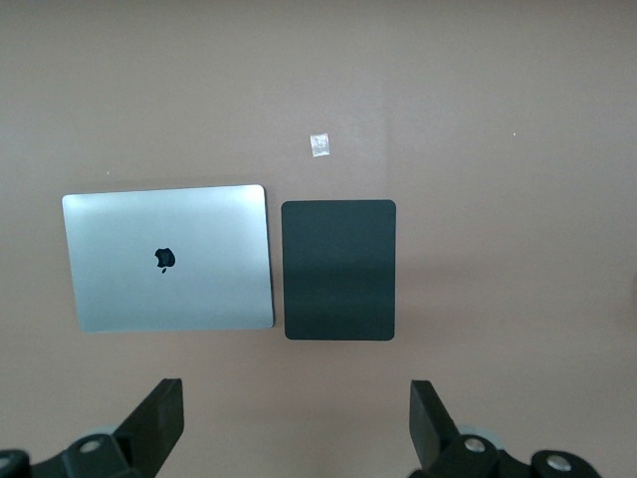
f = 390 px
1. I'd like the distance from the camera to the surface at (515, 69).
approximately 50.6 cm
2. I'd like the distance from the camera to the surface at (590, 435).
approximately 57.1 cm
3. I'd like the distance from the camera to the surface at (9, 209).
approximately 57.8 cm
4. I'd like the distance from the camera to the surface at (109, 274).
approximately 57.4 cm
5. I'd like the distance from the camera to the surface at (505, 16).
approximately 49.7 cm
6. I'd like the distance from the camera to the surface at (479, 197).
approximately 53.2 cm
